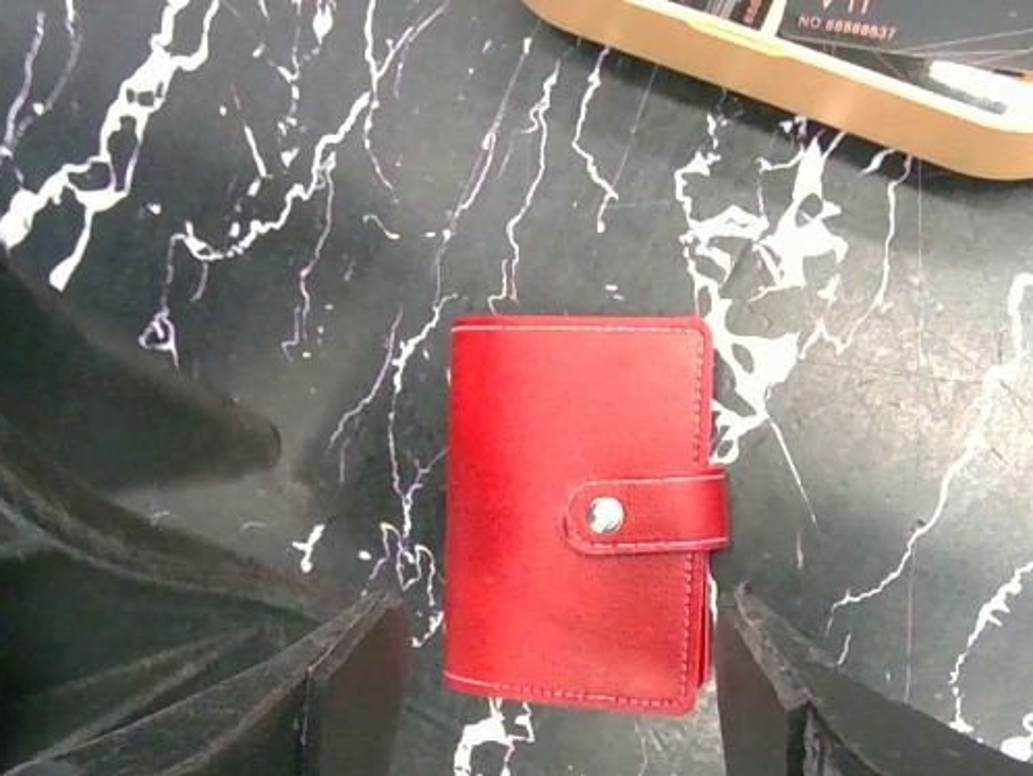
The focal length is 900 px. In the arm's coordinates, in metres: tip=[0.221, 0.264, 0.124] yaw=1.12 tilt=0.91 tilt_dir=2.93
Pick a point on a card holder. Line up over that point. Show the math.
Card holder: at (577, 513)
Where the gripper would land: (668, 573)
Offset right in the picture ~ -0.023 m
Offset up in the picture ~ 0.016 m
Picture right, in the arm's axes = (cos(yaw), sin(yaw)) = (cos(1.12), sin(1.12)) = (0.436, 0.900)
Picture up, in the arm's axes = (-sin(yaw), cos(yaw)) = (-0.900, 0.436)
Move = offset right * picture right + offset up * picture up = -0.023 * (0.436, 0.900) + 0.016 * (-0.900, 0.436) = (-0.024, -0.014) m
Goal = tip + move = (0.221, 0.264) + (-0.024, -0.014) = (0.197, 0.250) m
Length of the move = sqrt((-0.024)**2 + (-0.014)**2) = 0.028 m
Already lined up (within 0.02 m)? 0.028 >= 0.02, so no
